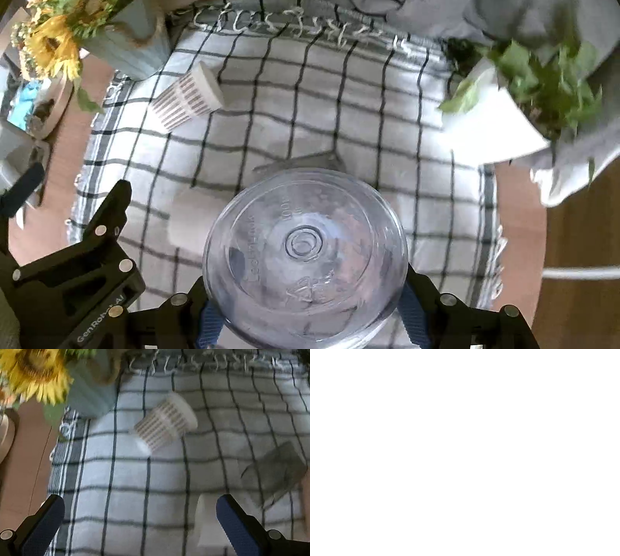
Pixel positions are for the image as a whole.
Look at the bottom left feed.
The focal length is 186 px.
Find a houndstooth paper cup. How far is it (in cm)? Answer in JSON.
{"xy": [167, 422], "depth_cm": 26.5}
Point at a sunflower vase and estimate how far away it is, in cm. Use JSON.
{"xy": [88, 392], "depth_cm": 30.1}
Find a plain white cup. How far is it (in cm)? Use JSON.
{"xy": [206, 524], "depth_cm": 17.8}
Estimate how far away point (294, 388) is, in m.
0.31
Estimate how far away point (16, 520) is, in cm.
29.7
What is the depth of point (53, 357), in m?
0.16
